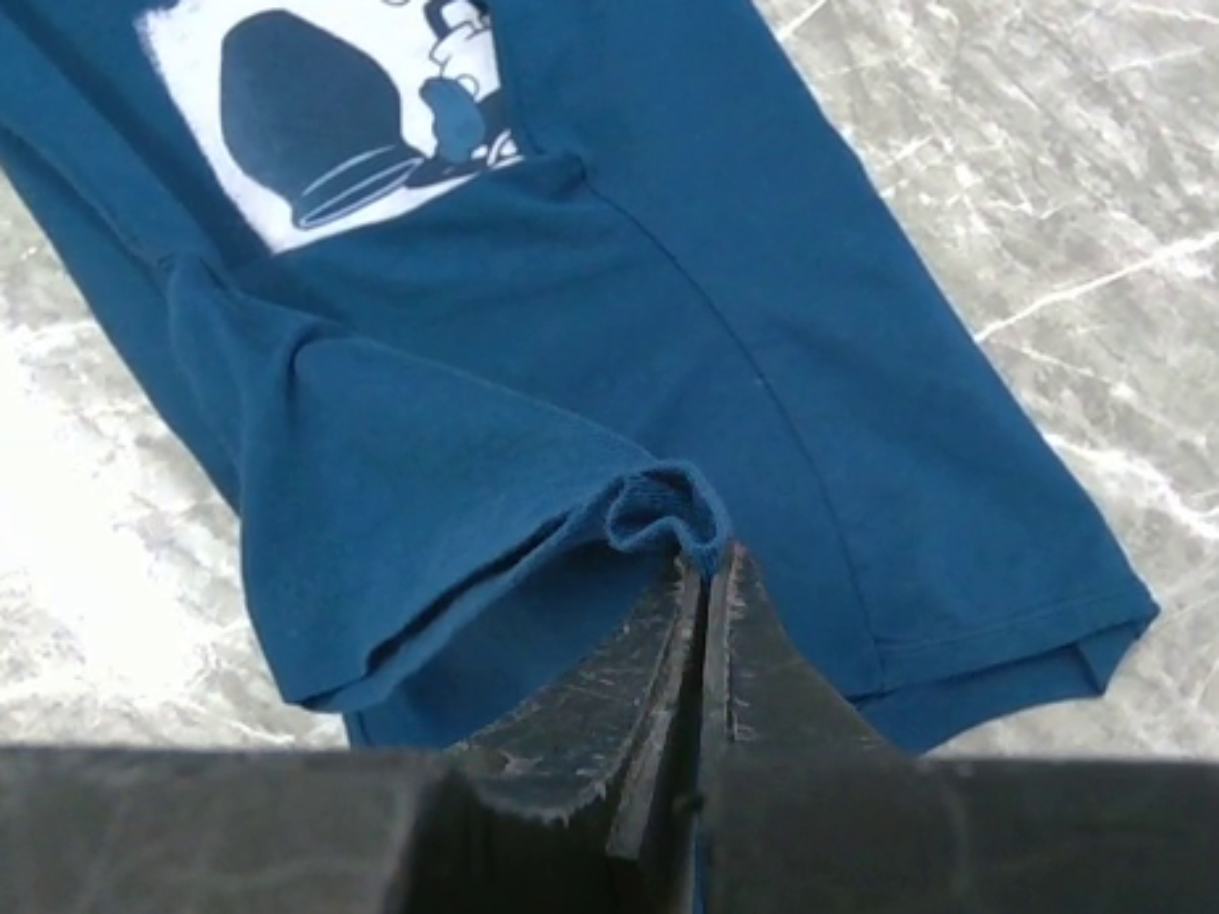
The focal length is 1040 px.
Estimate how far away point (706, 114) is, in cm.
36.7
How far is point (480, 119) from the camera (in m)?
0.359
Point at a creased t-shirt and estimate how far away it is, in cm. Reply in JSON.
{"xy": [414, 146], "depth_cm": 35.3}
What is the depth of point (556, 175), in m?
0.351
